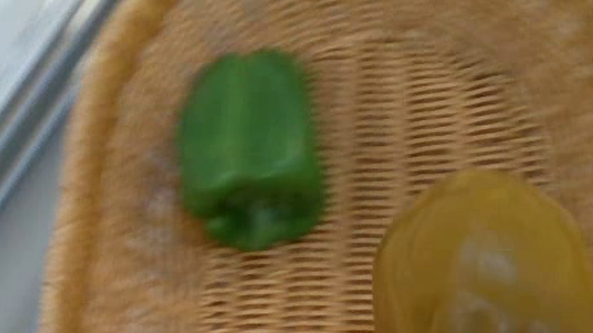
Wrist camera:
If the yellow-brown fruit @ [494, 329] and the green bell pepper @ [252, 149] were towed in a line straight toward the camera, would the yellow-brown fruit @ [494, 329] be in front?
yes
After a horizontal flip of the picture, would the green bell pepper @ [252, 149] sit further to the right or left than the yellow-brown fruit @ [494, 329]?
right
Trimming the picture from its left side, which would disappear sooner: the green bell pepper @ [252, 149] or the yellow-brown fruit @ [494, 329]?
the green bell pepper
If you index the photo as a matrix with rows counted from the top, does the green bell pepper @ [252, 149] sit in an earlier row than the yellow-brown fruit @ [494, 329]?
yes
